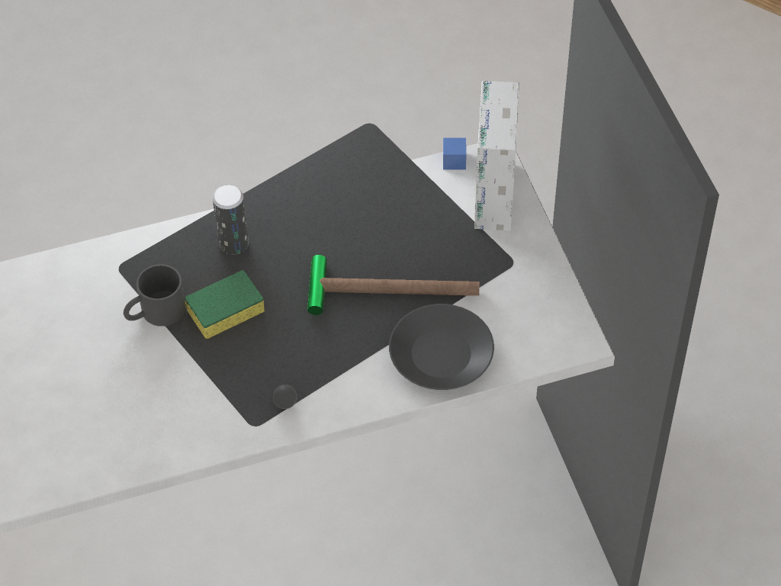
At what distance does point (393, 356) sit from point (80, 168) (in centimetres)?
177.6

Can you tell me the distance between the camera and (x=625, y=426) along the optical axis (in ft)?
11.400

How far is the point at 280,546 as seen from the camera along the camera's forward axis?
12.764 feet

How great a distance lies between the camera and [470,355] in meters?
3.029

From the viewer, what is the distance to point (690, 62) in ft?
15.550

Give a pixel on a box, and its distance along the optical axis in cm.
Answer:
(496,155), 303.6 cm

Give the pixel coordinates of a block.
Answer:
[454, 152]

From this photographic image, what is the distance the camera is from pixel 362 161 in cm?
329.6

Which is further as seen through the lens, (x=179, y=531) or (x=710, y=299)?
(x=710, y=299)

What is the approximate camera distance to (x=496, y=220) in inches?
124.98

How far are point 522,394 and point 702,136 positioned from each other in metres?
0.922

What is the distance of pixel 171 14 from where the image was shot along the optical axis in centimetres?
486.9

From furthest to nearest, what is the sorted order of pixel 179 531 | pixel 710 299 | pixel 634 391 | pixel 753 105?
pixel 753 105
pixel 710 299
pixel 179 531
pixel 634 391

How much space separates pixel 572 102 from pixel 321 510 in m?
1.162

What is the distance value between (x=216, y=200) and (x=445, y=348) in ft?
1.517

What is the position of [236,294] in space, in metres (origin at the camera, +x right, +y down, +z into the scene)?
(-0.263, 0.003, 3.069)

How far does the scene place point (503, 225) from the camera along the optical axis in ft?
10.444

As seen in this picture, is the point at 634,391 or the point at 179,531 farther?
the point at 179,531

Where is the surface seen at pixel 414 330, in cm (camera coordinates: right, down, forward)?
(4.1, 6.3, 305.6)
